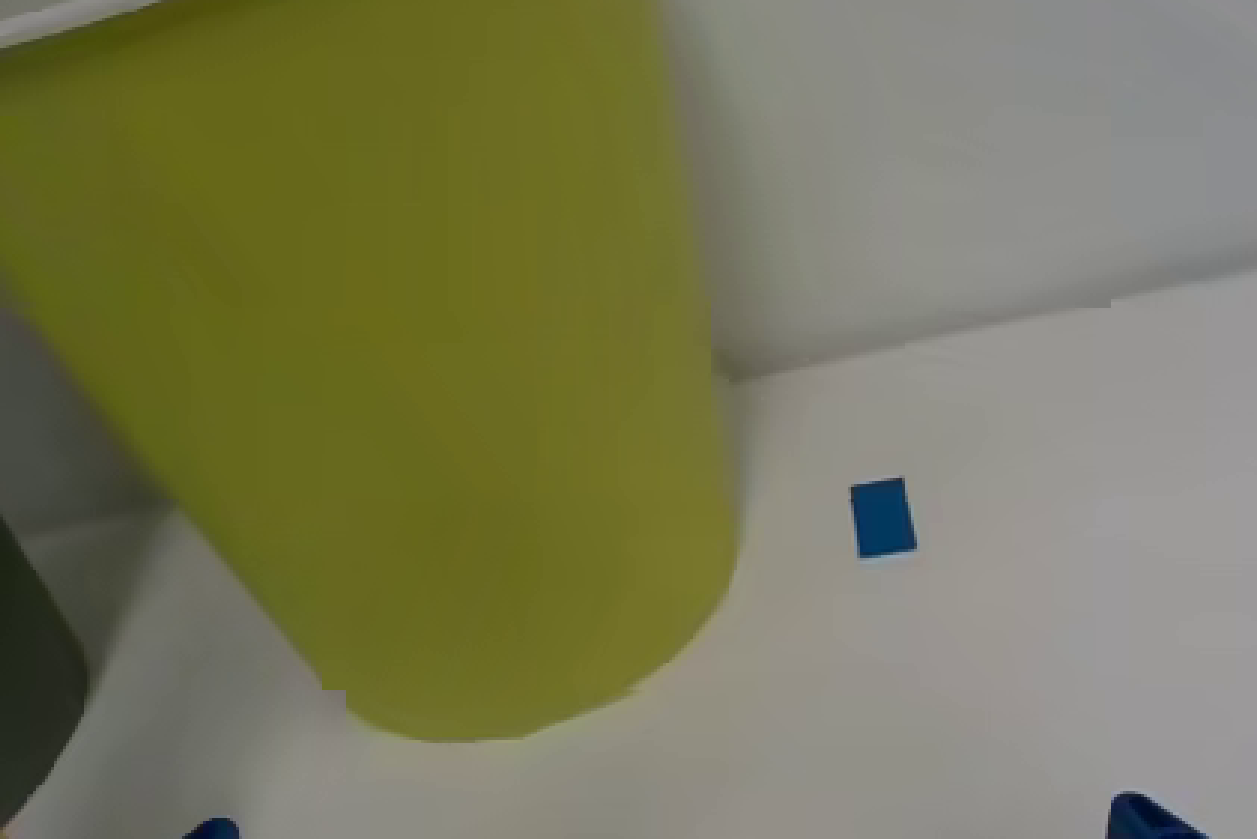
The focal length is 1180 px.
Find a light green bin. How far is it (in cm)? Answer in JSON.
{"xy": [413, 323], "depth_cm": 26.4}
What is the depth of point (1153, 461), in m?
0.39
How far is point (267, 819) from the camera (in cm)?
35.8
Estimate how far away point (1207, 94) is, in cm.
42.0
